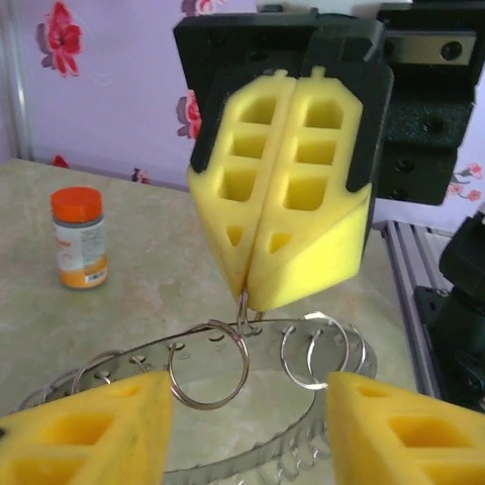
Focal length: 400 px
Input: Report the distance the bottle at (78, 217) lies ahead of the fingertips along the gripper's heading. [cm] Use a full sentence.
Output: In the gripper's forward direction, the gap from the tips to the bottle at (78, 217) measures 29.9cm.
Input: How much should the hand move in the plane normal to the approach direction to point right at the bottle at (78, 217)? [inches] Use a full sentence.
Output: In the gripper's own frame, pointing the fingers straight at the bottle at (78, 217) calls for a shift of 7.0in left and 4.2in down.
